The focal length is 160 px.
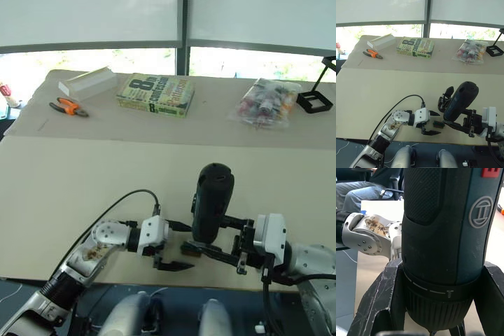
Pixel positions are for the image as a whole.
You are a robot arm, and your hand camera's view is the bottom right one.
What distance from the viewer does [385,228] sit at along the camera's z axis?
0.848ft

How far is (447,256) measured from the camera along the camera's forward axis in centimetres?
6.1

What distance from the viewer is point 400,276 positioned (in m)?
0.080

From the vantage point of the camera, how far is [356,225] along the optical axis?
25.9 centimetres

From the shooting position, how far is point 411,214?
0.203ft

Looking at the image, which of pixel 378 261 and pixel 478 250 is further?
pixel 378 261

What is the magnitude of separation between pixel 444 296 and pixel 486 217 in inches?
1.43

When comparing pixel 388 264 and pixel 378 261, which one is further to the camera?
pixel 378 261

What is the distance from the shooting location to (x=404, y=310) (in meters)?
0.083

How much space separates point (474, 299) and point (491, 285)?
19mm

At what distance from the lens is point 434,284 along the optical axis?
0.068 meters

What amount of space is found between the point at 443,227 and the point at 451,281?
0.023m

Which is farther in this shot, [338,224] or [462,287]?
[338,224]

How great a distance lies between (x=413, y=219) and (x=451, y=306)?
0.042 meters

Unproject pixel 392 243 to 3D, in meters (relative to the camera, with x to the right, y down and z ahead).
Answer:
(-0.033, -0.011, 0.197)

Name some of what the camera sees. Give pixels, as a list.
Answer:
- table [378,208]

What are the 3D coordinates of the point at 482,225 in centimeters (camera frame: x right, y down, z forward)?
(2.3, -1.0, 5.9)

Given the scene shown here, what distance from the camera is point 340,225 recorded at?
0.256 metres
